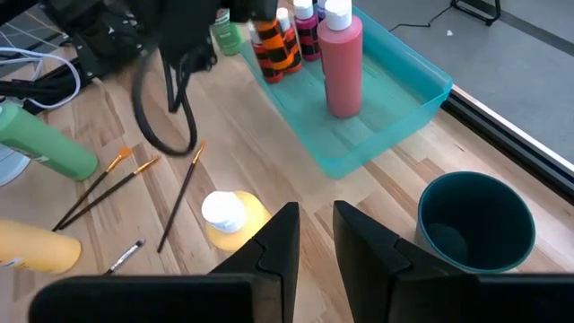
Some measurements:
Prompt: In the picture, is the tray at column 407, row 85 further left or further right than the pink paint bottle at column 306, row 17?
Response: right

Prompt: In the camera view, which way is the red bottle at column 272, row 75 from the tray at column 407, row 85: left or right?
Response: left

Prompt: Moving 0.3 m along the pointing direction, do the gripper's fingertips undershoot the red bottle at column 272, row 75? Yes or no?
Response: yes

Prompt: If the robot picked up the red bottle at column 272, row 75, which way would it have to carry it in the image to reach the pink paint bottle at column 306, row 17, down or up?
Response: up

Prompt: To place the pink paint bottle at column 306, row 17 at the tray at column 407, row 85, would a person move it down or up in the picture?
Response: down

